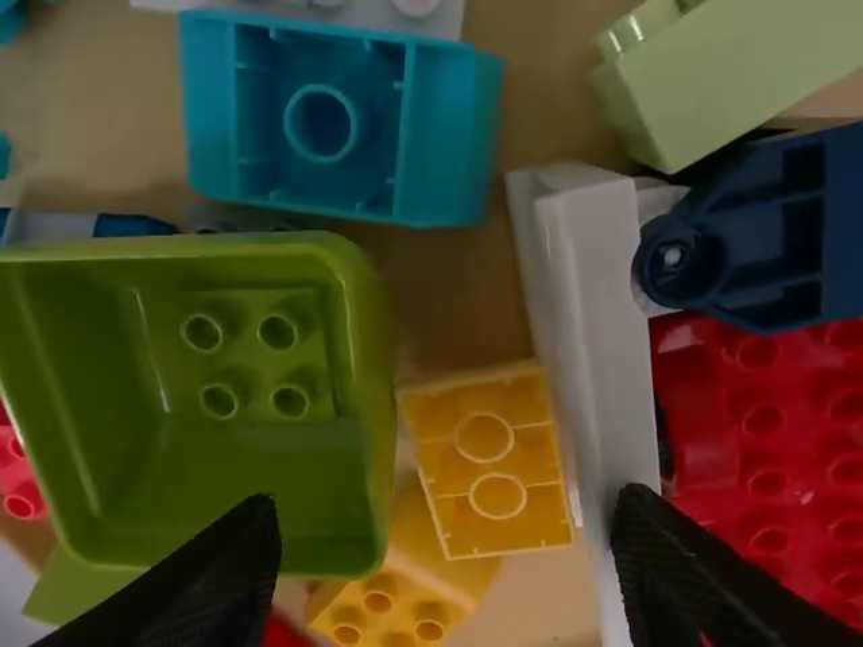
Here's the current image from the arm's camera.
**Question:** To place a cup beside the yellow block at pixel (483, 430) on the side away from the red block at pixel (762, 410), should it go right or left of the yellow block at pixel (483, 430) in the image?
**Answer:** Left.

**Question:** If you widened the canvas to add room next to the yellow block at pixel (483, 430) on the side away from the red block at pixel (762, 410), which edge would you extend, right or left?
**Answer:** Left.

